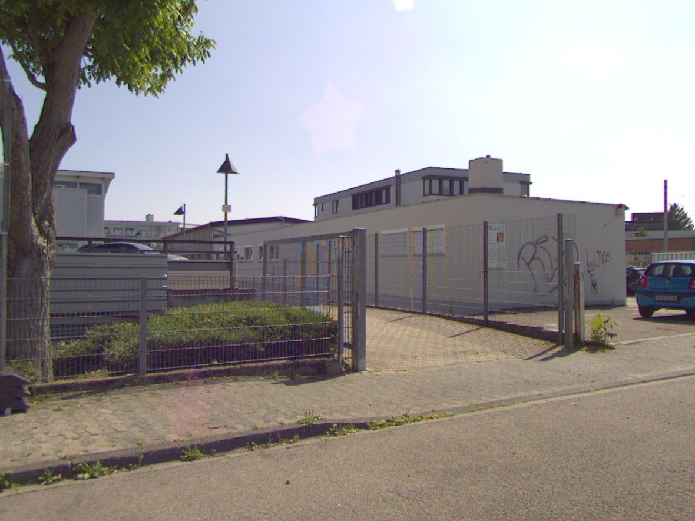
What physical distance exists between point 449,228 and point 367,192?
53877 millimetres

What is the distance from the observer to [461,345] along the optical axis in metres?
10.1

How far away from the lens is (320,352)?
27.4 ft

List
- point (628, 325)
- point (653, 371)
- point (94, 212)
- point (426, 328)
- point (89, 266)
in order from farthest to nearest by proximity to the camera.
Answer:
point (94, 212), point (628, 325), point (426, 328), point (89, 266), point (653, 371)

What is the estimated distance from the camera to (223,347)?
758 cm

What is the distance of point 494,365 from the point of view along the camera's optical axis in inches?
340

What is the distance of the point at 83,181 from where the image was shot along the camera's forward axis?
63.4m

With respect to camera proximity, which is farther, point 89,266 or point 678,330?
point 678,330

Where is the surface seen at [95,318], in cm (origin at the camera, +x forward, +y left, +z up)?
(1068, 482, -106)

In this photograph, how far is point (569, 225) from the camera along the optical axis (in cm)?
1978

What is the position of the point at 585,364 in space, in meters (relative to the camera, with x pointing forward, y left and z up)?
(8.92, -3.44, -1.45)

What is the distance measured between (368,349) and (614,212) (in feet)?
47.5

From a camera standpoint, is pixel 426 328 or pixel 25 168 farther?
pixel 426 328

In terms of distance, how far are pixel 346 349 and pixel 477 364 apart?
207cm

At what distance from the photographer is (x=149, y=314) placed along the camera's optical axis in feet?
31.2

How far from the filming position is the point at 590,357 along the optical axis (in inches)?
377

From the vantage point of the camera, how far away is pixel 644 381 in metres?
7.65

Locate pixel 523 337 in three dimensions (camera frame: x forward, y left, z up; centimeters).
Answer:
(1096, -316, -134)

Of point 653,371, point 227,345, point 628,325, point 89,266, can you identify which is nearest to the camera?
point 227,345

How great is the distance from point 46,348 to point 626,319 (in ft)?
39.5

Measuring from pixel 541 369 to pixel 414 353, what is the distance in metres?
1.86

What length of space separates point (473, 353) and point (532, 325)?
265 centimetres

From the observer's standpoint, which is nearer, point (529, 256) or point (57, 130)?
point (57, 130)
